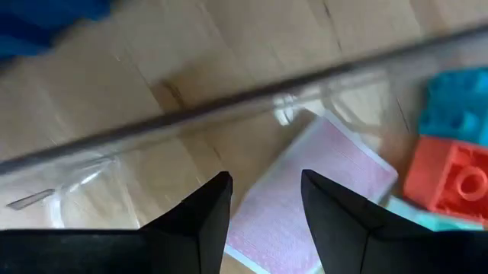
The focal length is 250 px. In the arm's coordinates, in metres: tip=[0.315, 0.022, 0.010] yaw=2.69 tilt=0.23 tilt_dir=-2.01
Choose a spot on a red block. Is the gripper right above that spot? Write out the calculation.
Red block: at (450, 183)
Going straight down, the gripper lands at: (265, 170)
Gap right in the picture ≈ 0.087 m
Gap up in the picture ≈ -0.002 m
Picture right, in the arm's axes = (cos(yaw), sin(yaw)) = (cos(2.69), sin(2.69)) = (-0.900, 0.436)
Picture up, in the arm's axes = (-sin(yaw), cos(yaw)) = (-0.436, -0.900)
Move = gap right × picture right + gap up × picture up = 0.087 × (-0.900, 0.436) + (-0.002) × (-0.436, -0.900) = (-0.077, 0.040) m
New position = tip + move = (0.315, 0.022) + (-0.077, 0.040) = (0.238, 0.062) m
Distance to move = √((-0.077)² + 0.040²) = 0.087 m
Lined up (within 0.02 m)? 0.087 ≥ 0.02, so no
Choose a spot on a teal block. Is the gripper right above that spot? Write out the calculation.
Teal block: at (457, 102)
Going straight down, the gripper lands at: (265, 170)
Gap right in the picture ≈ 0.092 m
Gap up in the picture ≈ 0.036 m
Picture right, in the arm's axes = (cos(yaw), sin(yaw)) = (cos(2.69), sin(2.69)) = (-0.900, 0.436)
Picture up, in the arm's axes = (-sin(yaw), cos(yaw)) = (-0.436, -0.900)
Move = gap right × picture right + gap up × picture up = 0.092 × (-0.900, 0.436) + 0.036 × (-0.436, -0.900) = (-0.098, 0.008) m
New position = tip + move = (0.315, 0.022) + (-0.098, 0.008) = (0.217, 0.030) m
Distance to move = √((-0.098)² + 0.008²) = 0.098 m
Lined up (within 0.02 m)? 0.098 ≥ 0.02, so no
